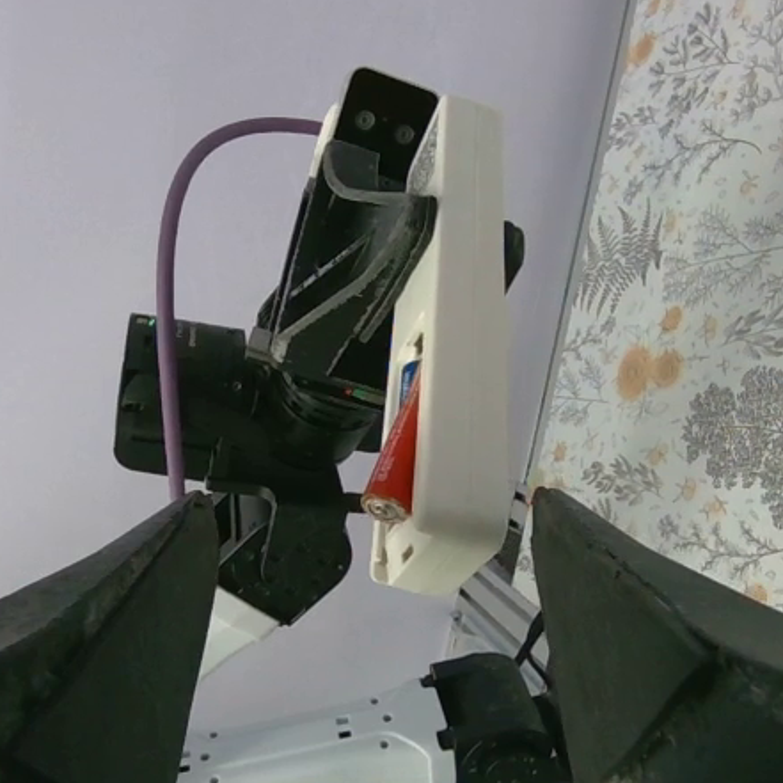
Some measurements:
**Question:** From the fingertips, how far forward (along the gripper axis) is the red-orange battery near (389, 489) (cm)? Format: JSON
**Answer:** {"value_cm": 1.0}

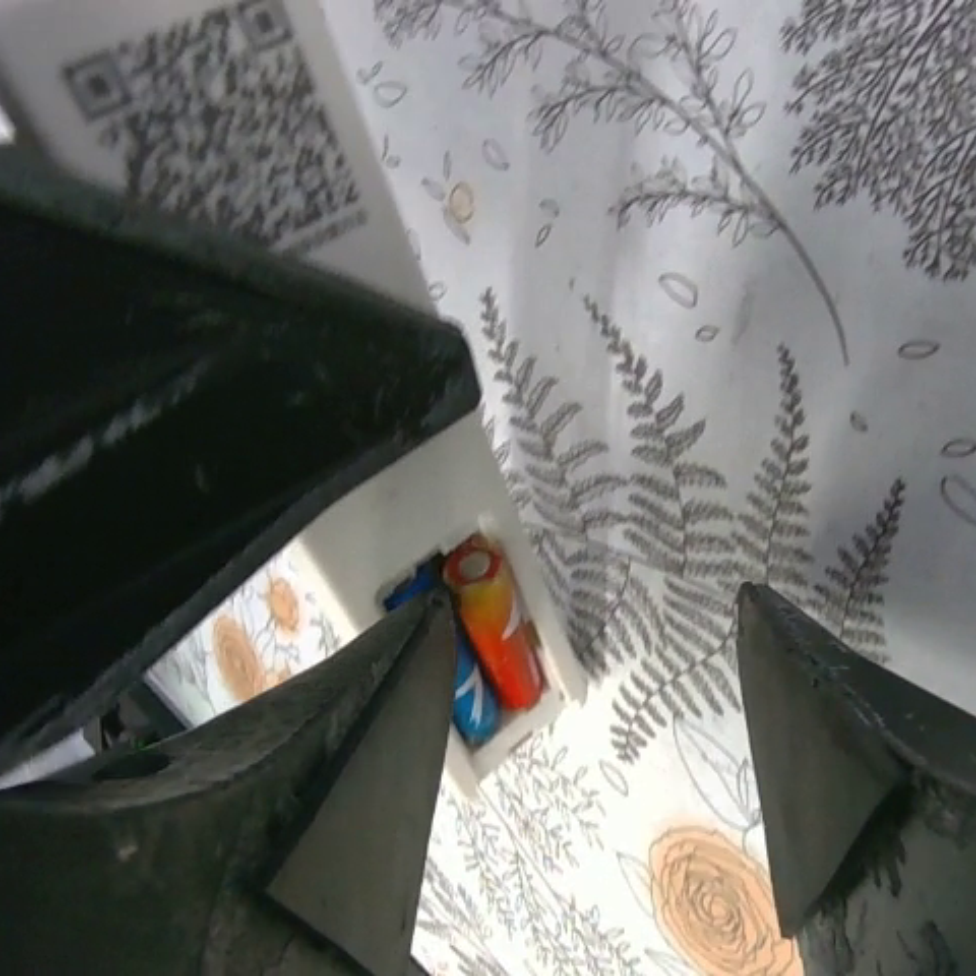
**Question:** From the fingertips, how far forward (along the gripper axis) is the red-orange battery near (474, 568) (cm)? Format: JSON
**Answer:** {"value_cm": 0.7}

